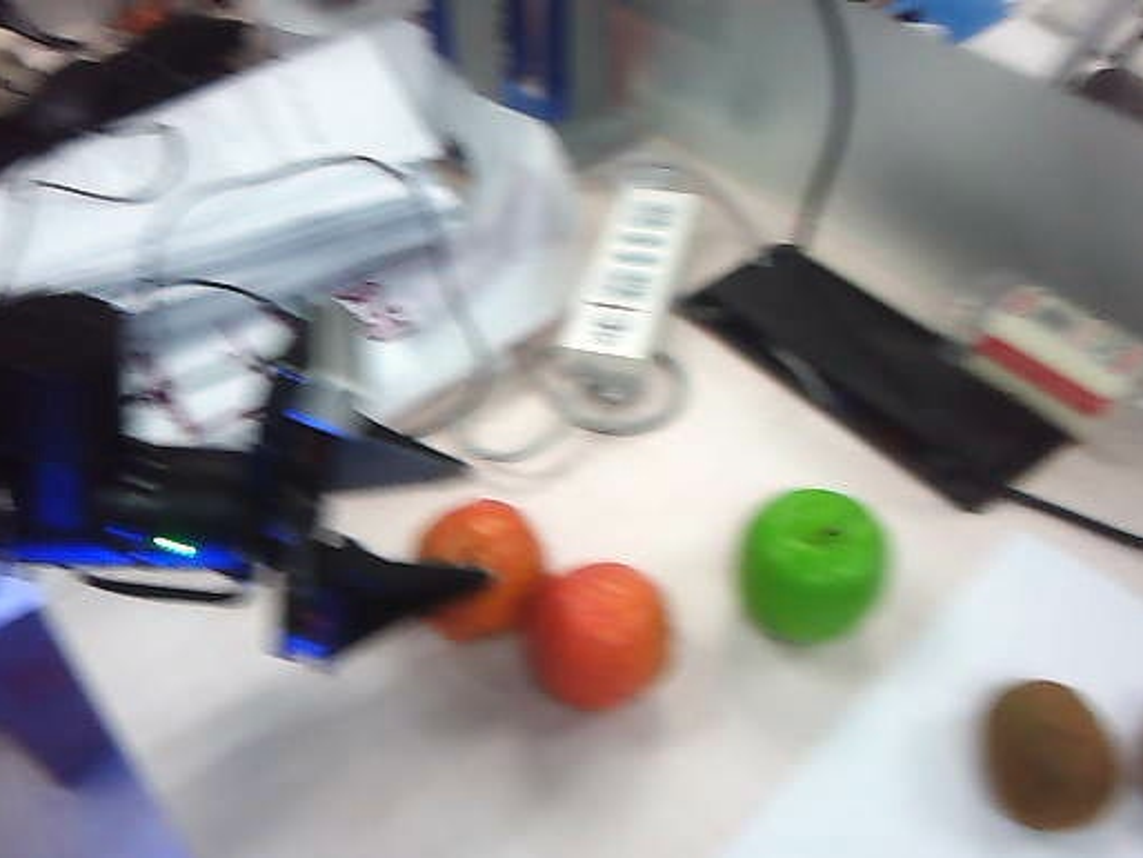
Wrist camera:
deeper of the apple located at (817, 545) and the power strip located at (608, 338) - the power strip
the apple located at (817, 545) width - 70 mm
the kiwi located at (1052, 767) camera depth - 453 mm
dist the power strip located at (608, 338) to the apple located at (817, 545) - 218 mm
